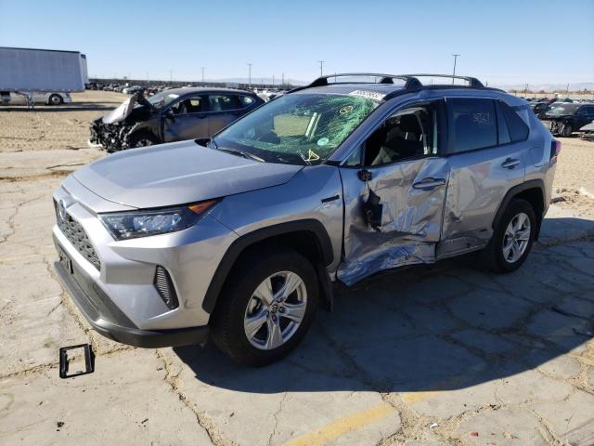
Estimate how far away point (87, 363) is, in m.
3.173
